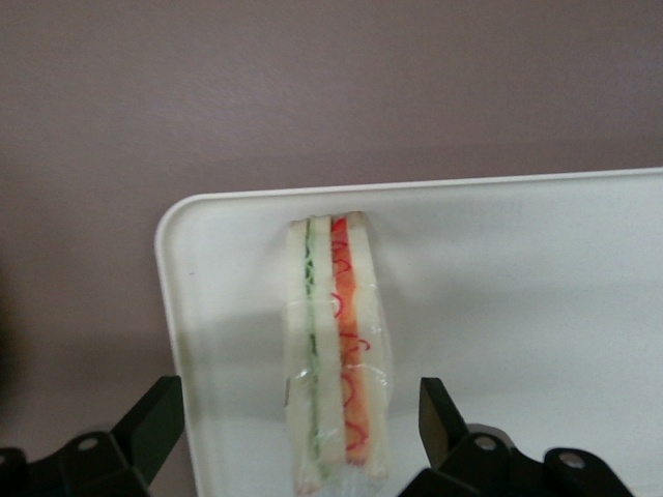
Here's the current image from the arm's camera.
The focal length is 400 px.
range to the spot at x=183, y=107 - 0.242 m
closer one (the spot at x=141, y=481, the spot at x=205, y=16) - the spot at x=141, y=481
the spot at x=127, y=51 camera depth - 0.234 m
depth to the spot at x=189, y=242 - 0.259 m
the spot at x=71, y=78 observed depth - 0.237 m
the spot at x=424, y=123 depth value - 0.247 m
